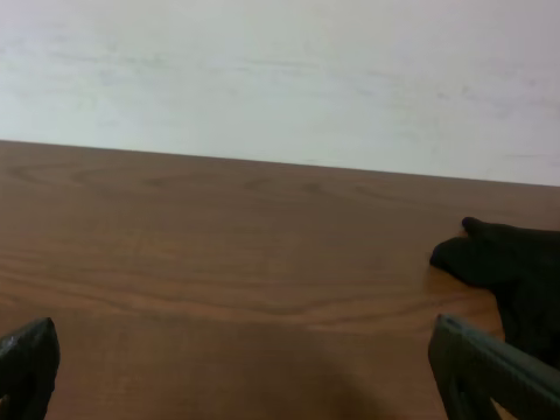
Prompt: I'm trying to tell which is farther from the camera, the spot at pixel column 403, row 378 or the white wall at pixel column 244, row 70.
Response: white wall at pixel column 244, row 70

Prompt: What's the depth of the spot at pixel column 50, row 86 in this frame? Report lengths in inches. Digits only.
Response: 20.6

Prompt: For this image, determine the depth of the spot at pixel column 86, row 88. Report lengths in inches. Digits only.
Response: 20.7

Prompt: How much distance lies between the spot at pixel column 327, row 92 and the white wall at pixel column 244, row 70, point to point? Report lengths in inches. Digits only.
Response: 5.0

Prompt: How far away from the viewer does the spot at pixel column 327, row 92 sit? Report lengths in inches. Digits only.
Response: 22.4

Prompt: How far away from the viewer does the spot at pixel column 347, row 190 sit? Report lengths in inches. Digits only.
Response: 22.2

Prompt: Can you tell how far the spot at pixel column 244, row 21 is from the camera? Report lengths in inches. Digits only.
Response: 19.7

